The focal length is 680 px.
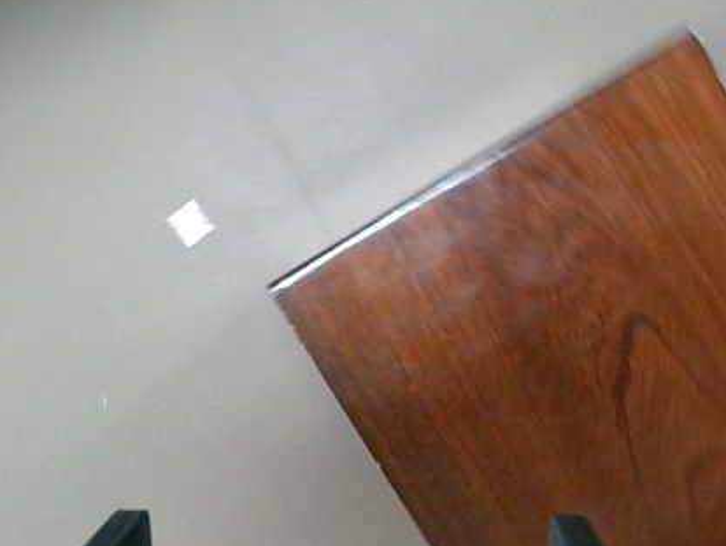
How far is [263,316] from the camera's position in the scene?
56.5 cm

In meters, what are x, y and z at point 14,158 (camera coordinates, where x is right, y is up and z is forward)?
(-0.281, 0.092, 0.553)

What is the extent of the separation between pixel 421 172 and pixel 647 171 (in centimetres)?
23.3

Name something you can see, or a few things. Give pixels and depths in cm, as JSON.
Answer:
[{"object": "box", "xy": [646, 355], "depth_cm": 35.9}]

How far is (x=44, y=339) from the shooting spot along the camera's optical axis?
563mm

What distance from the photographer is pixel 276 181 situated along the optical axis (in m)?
0.56

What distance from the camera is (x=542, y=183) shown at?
1.156 feet

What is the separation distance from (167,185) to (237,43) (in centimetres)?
12.7

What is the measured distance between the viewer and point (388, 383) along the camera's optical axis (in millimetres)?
358

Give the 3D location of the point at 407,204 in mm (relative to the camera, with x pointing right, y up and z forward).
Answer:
(23, 35, 354)

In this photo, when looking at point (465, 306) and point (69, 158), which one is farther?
point (69, 158)

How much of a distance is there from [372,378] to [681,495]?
0.18 meters

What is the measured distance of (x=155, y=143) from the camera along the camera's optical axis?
0.56 meters

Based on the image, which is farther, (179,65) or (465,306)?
(179,65)

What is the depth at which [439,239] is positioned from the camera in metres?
0.35

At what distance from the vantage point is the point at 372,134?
55.7 centimetres

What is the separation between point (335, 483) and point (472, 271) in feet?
0.97
